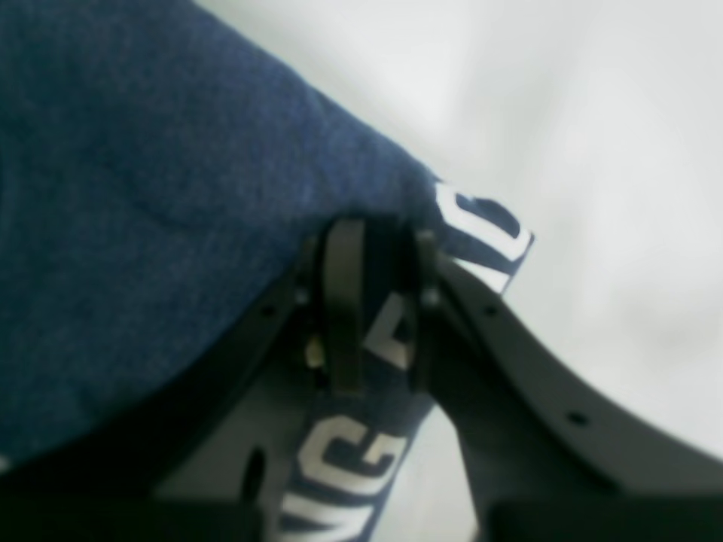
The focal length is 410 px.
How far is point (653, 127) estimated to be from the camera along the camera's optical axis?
6.23 inches

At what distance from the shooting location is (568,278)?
153 millimetres

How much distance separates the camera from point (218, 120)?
0.377 feet

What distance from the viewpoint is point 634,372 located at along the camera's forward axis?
0.145 meters

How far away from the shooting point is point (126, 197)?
0.393 feet

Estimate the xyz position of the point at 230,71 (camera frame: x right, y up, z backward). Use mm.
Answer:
(-36, 55, -115)

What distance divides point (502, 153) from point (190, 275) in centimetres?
12.4

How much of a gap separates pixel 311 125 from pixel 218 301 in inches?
2.26

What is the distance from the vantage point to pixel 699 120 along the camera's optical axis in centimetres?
15.6

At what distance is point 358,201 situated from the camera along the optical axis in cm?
11.8

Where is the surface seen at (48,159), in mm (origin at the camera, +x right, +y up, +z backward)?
(-87, 31, -118)

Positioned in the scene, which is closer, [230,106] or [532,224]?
[230,106]

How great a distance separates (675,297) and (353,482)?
13.3 cm

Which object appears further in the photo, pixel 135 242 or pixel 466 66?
pixel 466 66

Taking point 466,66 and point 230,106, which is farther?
point 466,66

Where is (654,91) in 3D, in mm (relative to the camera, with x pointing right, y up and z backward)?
(118, 72, -160)

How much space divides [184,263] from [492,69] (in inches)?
5.59

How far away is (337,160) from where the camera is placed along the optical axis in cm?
11.8

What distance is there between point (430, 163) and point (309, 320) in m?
0.100

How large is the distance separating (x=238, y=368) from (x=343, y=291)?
3.1 centimetres

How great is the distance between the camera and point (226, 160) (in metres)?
0.115
